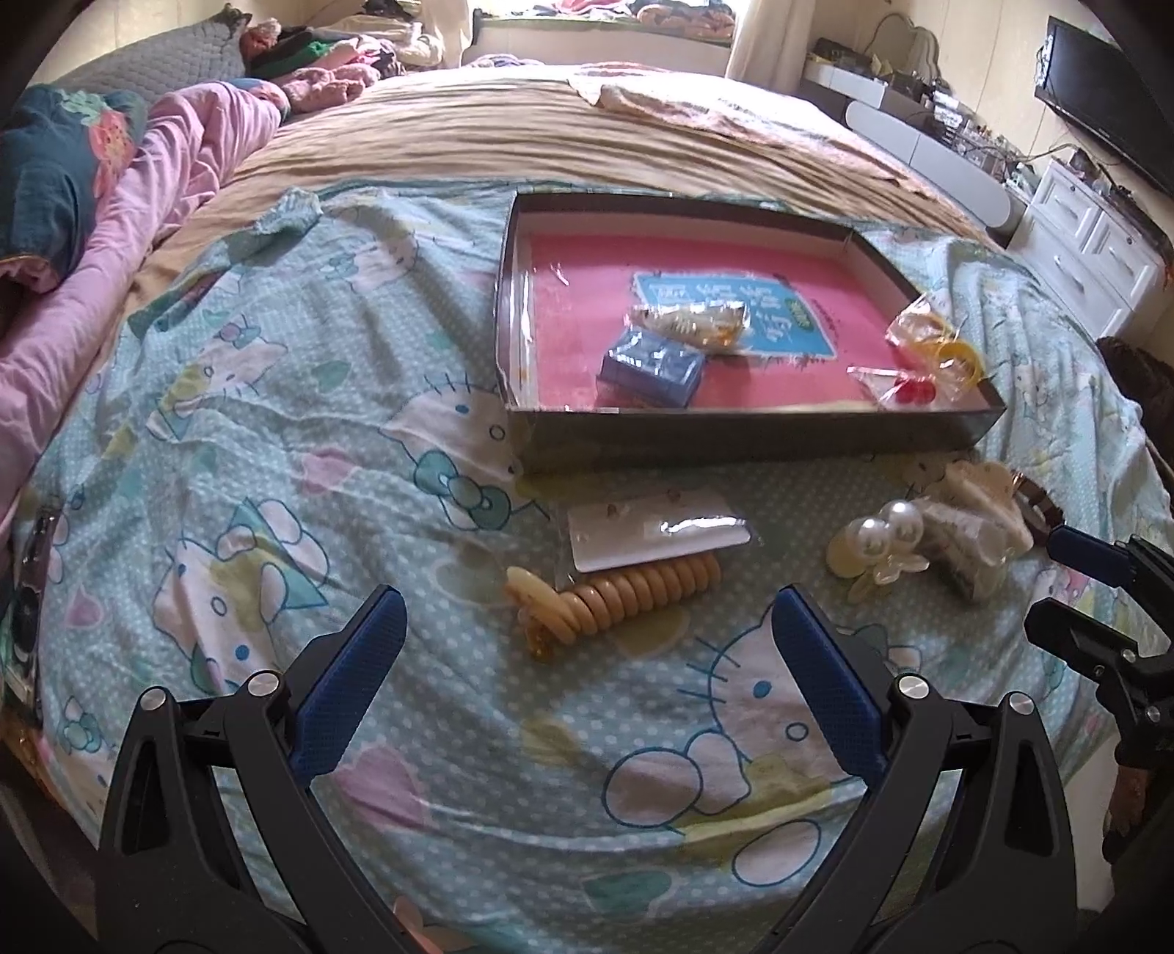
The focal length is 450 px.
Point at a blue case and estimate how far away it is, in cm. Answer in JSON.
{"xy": [650, 365], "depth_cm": 19.3}
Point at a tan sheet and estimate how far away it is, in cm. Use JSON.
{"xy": [454, 124], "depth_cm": 53.9}
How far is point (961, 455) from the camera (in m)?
0.218
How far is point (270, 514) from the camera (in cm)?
16.4
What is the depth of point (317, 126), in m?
0.653
